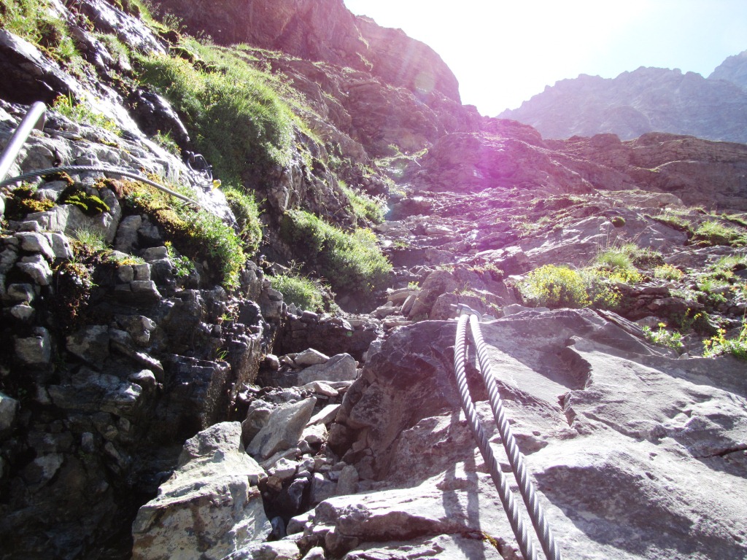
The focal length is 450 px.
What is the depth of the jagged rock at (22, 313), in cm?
297.3
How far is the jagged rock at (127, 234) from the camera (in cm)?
416.8
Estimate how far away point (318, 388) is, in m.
4.387
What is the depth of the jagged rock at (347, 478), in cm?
286.1
